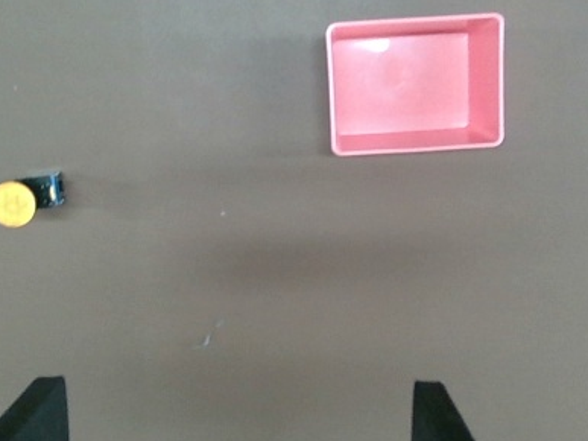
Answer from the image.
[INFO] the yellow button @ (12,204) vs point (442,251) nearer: the yellow button @ (12,204)
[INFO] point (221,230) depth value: 58.2 cm
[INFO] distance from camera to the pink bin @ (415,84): 54.9 cm
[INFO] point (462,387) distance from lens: 62.2 cm
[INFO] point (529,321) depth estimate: 60.6 cm
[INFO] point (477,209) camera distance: 57.8 cm
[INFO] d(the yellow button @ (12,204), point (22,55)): 15.0 cm
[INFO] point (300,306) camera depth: 60.1 cm
